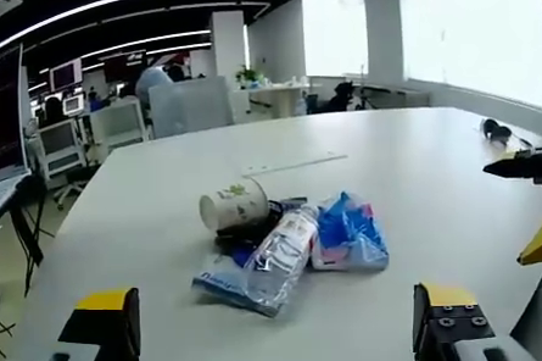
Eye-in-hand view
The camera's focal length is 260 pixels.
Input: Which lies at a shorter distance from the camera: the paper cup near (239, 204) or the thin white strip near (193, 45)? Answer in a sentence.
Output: The paper cup near (239, 204) and the thin white strip near (193, 45) differ in depth, and the closer of them is the paper cup.
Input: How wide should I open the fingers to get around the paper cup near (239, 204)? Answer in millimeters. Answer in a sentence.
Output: For the paper cup near (239, 204), the width is 53 millimeters.
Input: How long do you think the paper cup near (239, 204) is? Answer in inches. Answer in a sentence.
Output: The estimated length of the paper cup near (239, 204) is 3.8 inches.
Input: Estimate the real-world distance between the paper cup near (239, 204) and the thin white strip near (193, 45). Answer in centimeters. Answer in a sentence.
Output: In the real scene, the paper cup near (239, 204) and the thin white strip near (193, 45) are separated by 633.6 centimeters, point to point.
